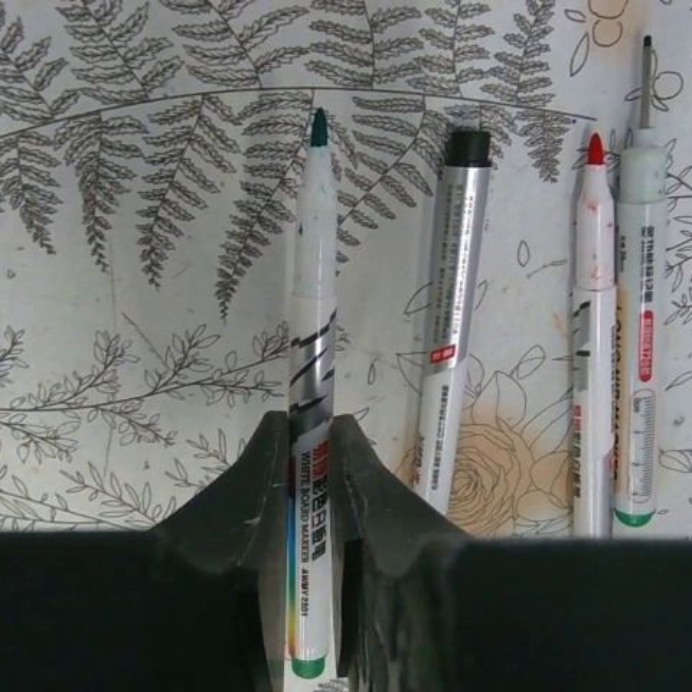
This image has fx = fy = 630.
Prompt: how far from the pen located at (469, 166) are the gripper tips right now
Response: 3 in.

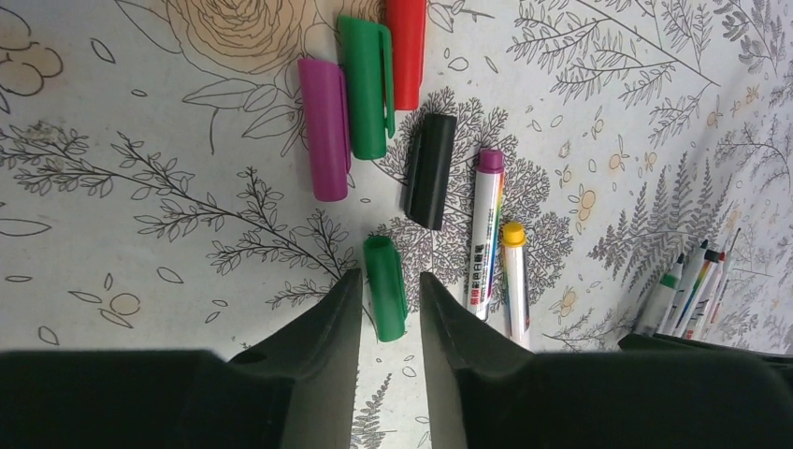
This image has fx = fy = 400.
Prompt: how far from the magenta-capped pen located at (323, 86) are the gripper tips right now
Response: 3 in.

